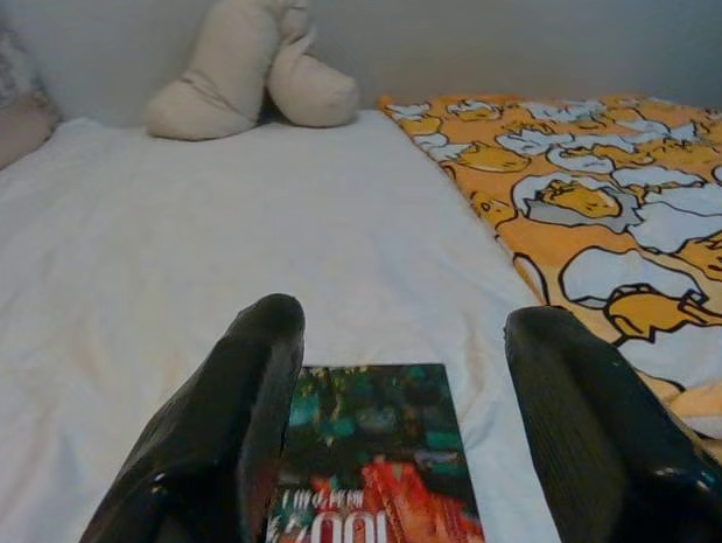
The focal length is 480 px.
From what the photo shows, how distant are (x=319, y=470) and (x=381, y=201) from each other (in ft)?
1.567

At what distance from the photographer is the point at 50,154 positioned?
3.106 ft

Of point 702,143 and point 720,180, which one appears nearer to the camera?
point 720,180

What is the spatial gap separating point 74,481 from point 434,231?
0.466 m

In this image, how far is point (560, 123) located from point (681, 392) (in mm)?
855

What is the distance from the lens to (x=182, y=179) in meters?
0.814

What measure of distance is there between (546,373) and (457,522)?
23.8cm

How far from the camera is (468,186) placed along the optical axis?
2.442 feet

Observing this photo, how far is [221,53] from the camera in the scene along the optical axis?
100.2 cm

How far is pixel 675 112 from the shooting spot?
3.708ft

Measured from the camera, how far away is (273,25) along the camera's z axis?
1009mm

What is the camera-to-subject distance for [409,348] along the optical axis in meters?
0.426

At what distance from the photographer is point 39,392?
15.29 inches

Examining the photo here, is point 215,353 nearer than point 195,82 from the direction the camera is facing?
Yes

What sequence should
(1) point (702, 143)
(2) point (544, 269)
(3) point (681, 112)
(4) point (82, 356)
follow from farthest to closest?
(3) point (681, 112) > (1) point (702, 143) > (2) point (544, 269) > (4) point (82, 356)

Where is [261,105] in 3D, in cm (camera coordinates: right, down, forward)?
(-22.8, -37.9, 110.1)

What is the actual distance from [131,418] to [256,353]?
0.343 meters

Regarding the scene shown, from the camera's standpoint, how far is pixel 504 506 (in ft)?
0.979

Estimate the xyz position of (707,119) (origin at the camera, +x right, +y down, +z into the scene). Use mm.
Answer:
(771, -338, 1055)

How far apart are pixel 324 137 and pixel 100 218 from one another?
0.488m

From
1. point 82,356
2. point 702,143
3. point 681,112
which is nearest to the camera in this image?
point 82,356

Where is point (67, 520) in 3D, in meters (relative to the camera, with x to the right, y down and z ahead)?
(-0.180, 0.153, 0.295)

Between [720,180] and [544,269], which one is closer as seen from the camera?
[544,269]
